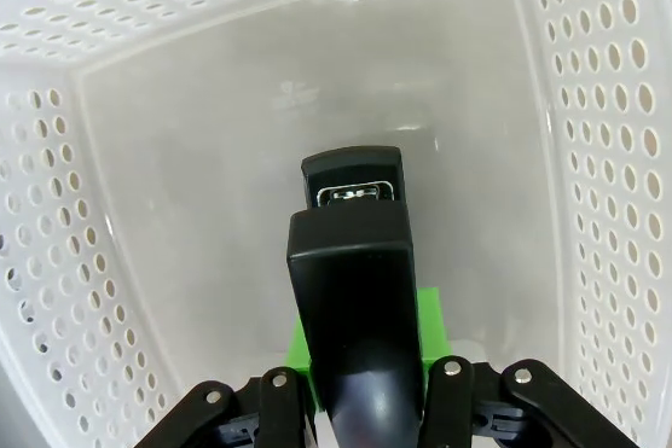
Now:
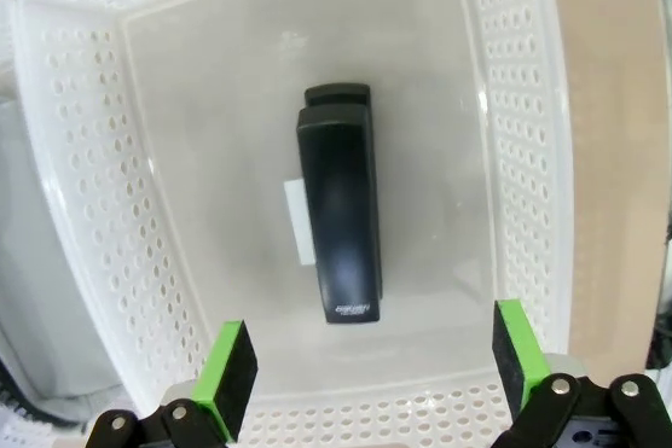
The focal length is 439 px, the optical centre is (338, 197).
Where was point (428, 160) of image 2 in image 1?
[483, 245]
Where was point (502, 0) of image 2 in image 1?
[589, 29]
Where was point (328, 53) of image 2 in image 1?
[345, 110]
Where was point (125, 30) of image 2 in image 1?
[79, 88]
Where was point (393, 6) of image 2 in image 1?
[431, 41]
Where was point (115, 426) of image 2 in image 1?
on the gripper
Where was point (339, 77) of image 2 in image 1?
[362, 143]
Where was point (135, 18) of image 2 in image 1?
[91, 72]
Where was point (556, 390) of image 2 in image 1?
on the gripper
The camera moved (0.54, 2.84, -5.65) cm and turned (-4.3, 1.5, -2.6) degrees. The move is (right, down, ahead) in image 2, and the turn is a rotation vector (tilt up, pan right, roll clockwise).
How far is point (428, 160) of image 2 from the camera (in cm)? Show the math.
Match in image 1: (483, 245)
Lens distortion: small
With the camera's turn undone = (483, 245) rotated by (4.3, -1.5, 2.6) degrees = (468, 218)
Shift in y = 218 - 160 = 58 px
Pixels from centre = 218 - 197 = 21 px
Depth = (focal length * move down - pixels from centre * move ahead) / shift = (439 * 2.84 - 21 * (-5.65)) / 58 = (1246.76 - (-118.65)) / 58 = 1365.41 / 58 = 23.5 cm
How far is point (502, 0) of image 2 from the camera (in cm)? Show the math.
Match in image 1: (589, 29)
Lens distortion: too large to triangulate
Estimated depth ~ 16.5 cm
